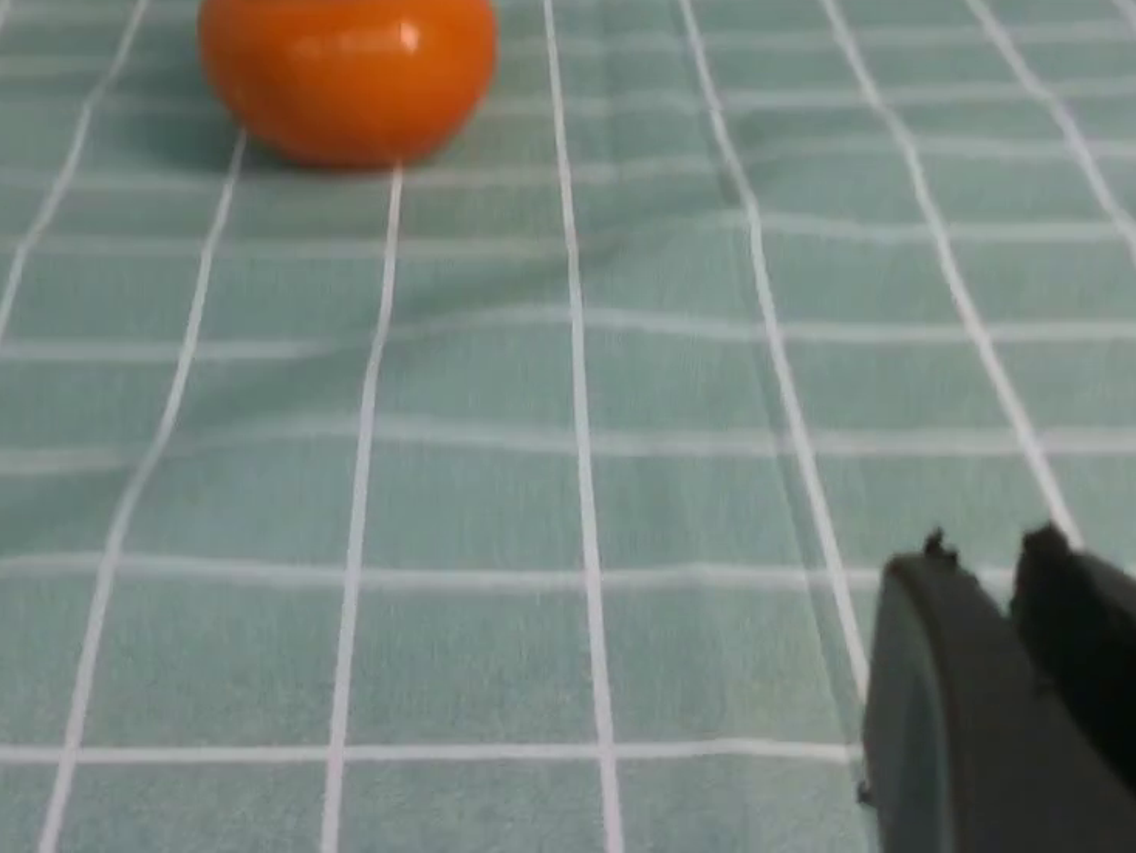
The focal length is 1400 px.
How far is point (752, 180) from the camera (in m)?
0.374
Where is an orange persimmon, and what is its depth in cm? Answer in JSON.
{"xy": [347, 14], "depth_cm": 36.6}
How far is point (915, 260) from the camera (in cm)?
34.4
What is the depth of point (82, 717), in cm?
25.8
